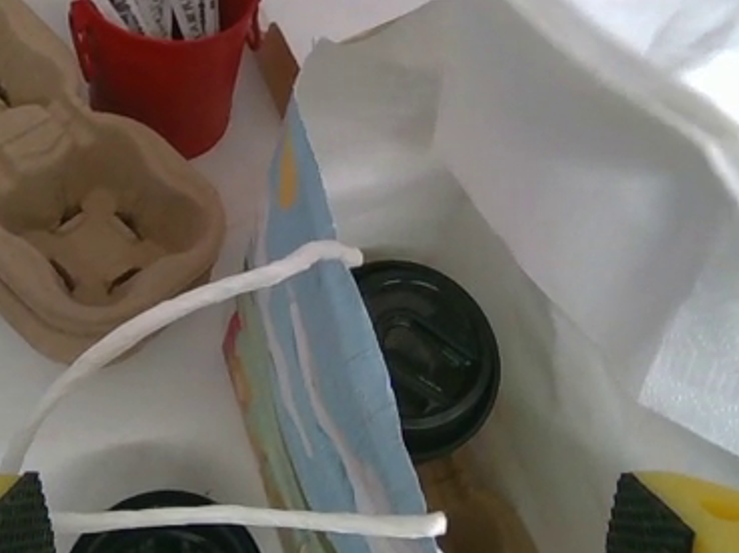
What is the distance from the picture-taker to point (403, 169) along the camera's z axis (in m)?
0.330

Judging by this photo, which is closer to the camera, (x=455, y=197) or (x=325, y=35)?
(x=455, y=197)

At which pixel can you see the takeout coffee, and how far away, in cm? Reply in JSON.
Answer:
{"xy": [423, 351], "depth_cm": 34.2}

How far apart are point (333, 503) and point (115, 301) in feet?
0.551

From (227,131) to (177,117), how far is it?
0.207 ft

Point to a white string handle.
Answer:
(197, 297)

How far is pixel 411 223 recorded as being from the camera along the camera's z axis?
0.376 meters

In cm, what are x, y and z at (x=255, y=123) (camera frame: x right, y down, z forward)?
(-7.7, -10.3, 52.0)

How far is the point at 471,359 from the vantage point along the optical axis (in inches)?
13.62

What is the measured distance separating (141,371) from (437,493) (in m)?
0.170

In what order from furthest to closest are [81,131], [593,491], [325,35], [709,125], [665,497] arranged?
[325,35] → [81,131] → [593,491] → [709,125] → [665,497]

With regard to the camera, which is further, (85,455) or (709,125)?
(85,455)

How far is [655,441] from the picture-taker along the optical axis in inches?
11.82

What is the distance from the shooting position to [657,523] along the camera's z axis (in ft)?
0.279

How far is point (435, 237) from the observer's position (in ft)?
1.282

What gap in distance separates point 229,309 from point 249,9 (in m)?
0.170

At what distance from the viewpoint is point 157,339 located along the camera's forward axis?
1.438 feet

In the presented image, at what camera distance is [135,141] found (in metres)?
0.390

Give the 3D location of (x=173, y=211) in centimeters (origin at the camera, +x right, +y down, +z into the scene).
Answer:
(-10.0, -3.3, 39.5)
